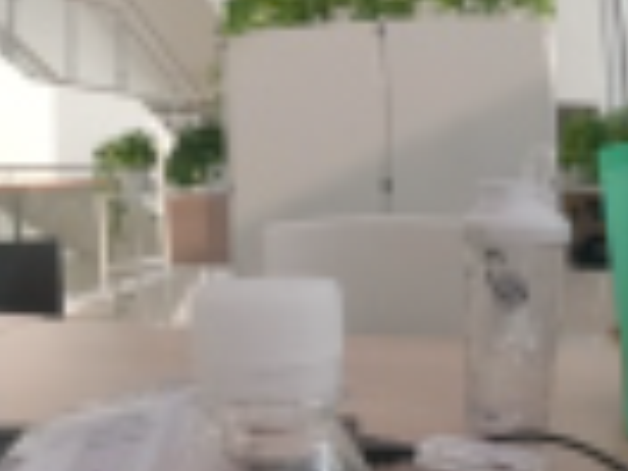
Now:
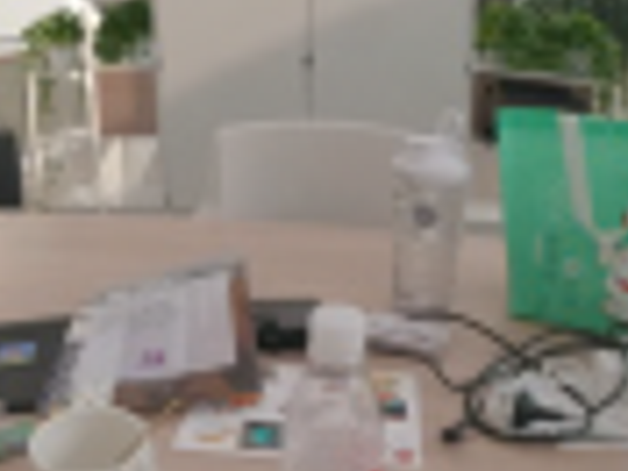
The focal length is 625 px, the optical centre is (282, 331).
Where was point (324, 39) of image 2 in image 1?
[403, 160]
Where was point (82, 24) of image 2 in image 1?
[154, 146]
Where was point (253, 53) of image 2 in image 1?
[329, 178]
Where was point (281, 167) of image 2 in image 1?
[337, 270]
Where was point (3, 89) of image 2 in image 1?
[82, 217]
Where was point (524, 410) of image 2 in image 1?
out of view
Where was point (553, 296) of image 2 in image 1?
out of view
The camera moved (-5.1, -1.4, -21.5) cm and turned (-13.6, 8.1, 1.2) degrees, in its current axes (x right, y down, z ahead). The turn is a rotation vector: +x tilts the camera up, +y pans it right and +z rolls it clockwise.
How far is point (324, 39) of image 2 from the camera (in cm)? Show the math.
Same point in image 1: (403, 160)
Lens distortion: too large to triangulate
Depth by eye ~ 266.3 cm
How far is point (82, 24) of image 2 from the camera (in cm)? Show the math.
Same point in image 1: (154, 146)
Lens distortion: too large to triangulate
Depth by eye ~ 292.1 cm
